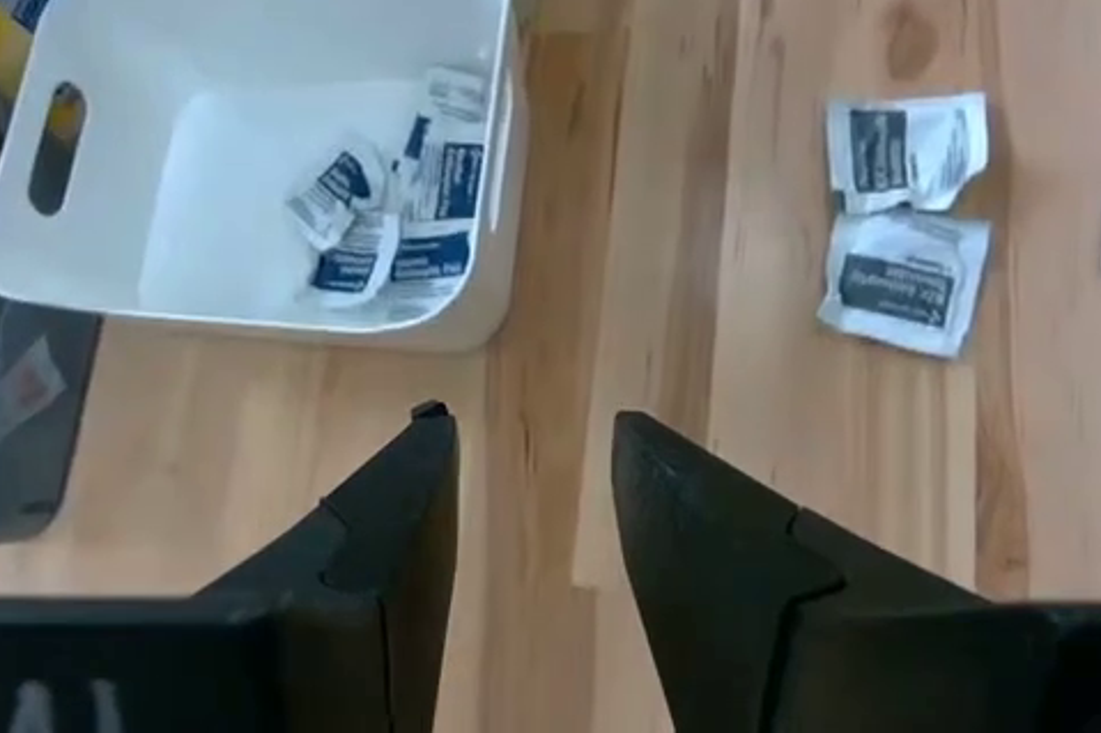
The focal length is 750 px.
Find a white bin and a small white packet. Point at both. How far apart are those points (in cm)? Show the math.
White bin: pixel (249, 56), depth ≈ 33.6 cm
Small white packet: pixel (906, 258), depth ≈ 26.6 cm
Difference across the image ≈ 27.6 cm
Depth difference = 33.6 − 26.6 = 7.0 cm
Distance = √(difference across the image² + depth difference²) = √(27.6² + 7.0²) = 28.5 cm
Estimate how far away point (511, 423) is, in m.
0.29
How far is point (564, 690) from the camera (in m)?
0.27
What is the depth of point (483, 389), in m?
0.30
